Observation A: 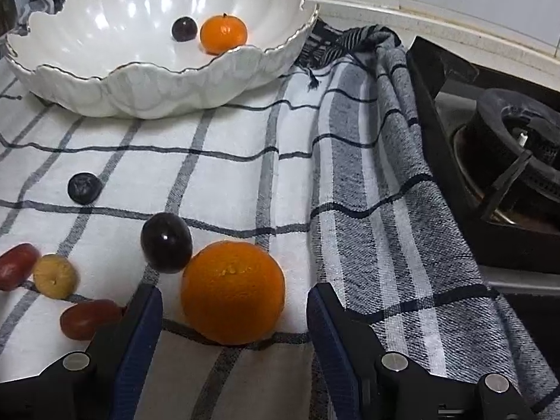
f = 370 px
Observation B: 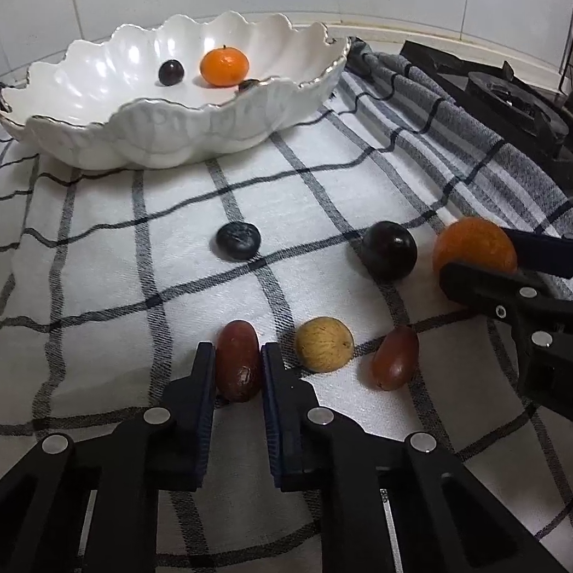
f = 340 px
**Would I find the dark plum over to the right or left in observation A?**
Left

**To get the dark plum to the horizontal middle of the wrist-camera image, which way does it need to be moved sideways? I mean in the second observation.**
Left

